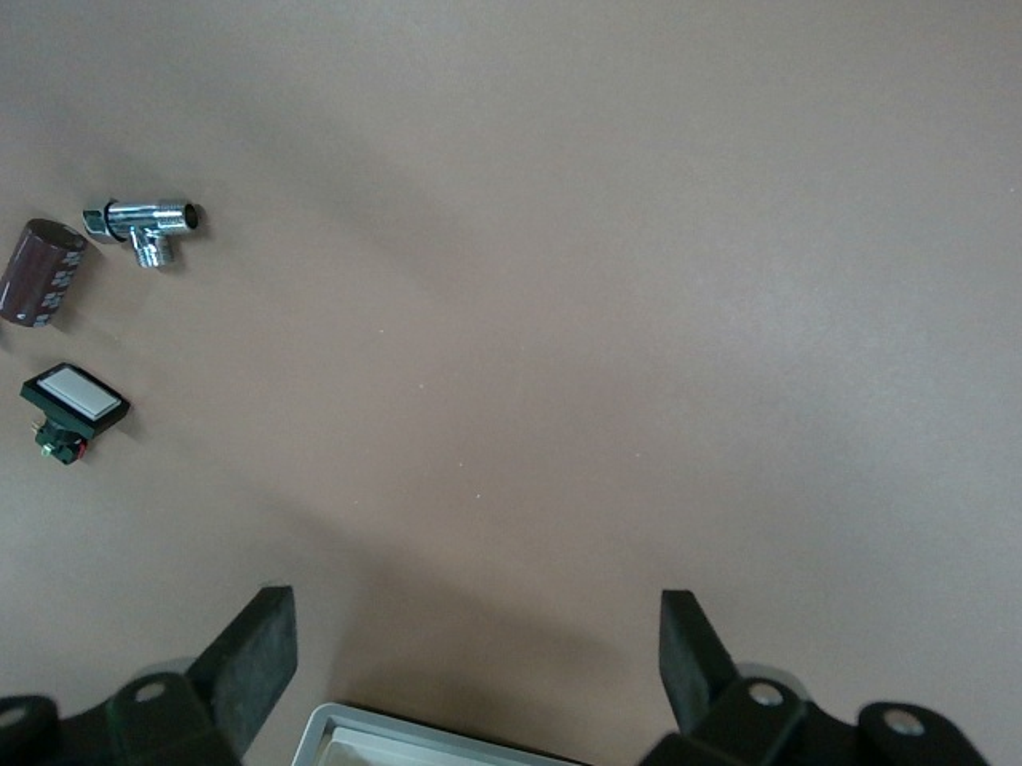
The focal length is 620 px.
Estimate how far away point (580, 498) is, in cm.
41.6
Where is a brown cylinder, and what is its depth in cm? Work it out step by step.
Position in the image: (48, 254)
Edges: (15, 323), (62, 223)
Apparent size = √((62 - 15)² + (323 - 223)²) = 110 px
Physical size ≈ 6.7 cm
Depth = focal length · physical size / apparent size = 620 · 6.7 / 110 = 37.8 cm
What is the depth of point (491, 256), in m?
0.364
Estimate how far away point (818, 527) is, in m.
0.413
